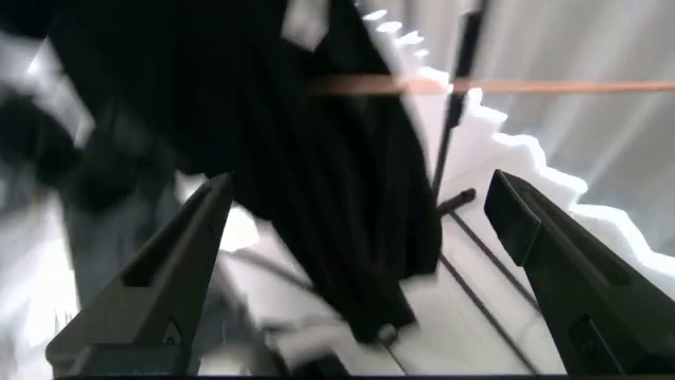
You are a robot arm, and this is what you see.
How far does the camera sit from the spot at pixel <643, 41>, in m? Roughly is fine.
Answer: 0.95 meters
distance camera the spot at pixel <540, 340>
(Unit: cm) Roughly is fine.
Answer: 100 centimeters
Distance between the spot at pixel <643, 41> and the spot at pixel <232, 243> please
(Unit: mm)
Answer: 1455 millimeters
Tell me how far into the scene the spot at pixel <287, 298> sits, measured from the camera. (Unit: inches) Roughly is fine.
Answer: 46 inches
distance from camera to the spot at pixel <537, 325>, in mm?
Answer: 1025 millimeters
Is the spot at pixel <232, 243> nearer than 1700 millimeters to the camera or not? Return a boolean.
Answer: true
